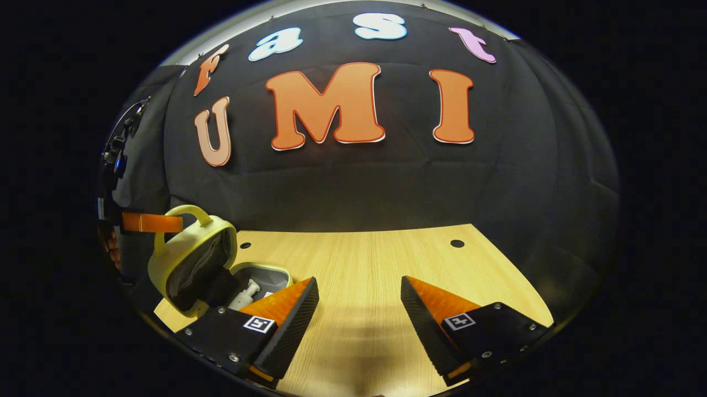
[request] Determine whether the spot at pixel (289, 330) is positioned at a distance of less than 4 centimetres from the camera.
[reply] No.
[request] distance from camera to the spot at pixel (270, 146)? I need it in cm. No need to be exact. Say it as you would aloud.
[reply] Fifty centimetres.
[request] Quick sanity check: the spot at pixel (492, 166) more than 99 centimetres out from the camera?
[reply] No.
[request] The spot at pixel (418, 145) is how far from the camera? I need it in cm. No need to be exact. Say it as you would aloud.
[reply] Forty-eight centimetres.
[request] Find the depth of the spot at pixel (447, 313). I need it in cm. No need to be exact. Say it as you would aloud.
[reply] Eight centimetres.
[request] Find which of the spot at pixel (468, 264) and the spot at pixel (495, 218) lies farther from the camera.
[reply] The spot at pixel (495, 218).
